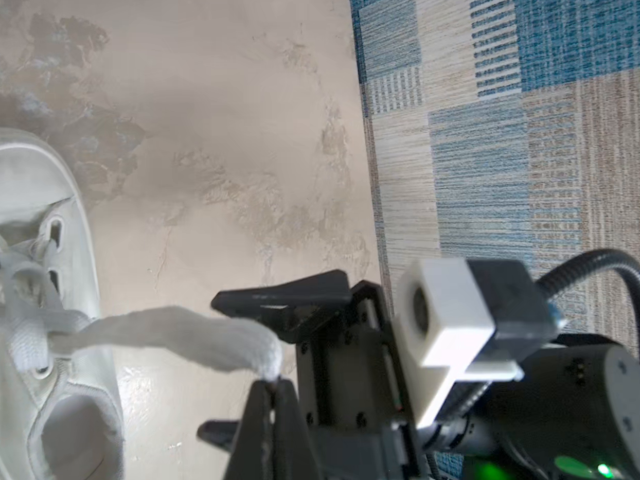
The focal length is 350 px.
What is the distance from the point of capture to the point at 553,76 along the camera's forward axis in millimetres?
541

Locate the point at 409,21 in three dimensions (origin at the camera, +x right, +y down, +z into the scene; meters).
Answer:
(0.160, -0.376, 0.624)

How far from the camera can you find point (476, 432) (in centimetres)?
23.5

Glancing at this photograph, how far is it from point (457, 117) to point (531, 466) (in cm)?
52.1

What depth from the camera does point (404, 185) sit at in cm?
71.0

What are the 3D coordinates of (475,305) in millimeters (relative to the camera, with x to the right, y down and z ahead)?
(54, 21, 137)

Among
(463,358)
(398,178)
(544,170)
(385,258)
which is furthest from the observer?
(385,258)

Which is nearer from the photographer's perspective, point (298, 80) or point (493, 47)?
point (298, 80)

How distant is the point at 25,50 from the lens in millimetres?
224

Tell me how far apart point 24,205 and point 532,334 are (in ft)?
0.890

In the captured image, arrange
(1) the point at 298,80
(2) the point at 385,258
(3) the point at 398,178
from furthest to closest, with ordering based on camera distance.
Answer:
(2) the point at 385,258 → (3) the point at 398,178 → (1) the point at 298,80

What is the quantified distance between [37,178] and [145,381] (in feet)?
0.669

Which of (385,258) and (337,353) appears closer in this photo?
(337,353)

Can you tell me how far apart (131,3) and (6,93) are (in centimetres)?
14.1

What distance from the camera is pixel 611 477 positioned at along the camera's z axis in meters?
0.195

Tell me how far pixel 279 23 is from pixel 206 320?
0.476m

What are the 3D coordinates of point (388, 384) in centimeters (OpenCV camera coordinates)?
(3.3, 6.8, 19.2)

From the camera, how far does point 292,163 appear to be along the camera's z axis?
0.490m

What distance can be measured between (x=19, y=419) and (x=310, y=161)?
428 millimetres

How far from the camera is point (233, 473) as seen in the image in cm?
6.6

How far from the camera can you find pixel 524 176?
59.6cm

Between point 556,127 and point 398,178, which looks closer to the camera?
point 556,127

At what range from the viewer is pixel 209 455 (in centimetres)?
38.7
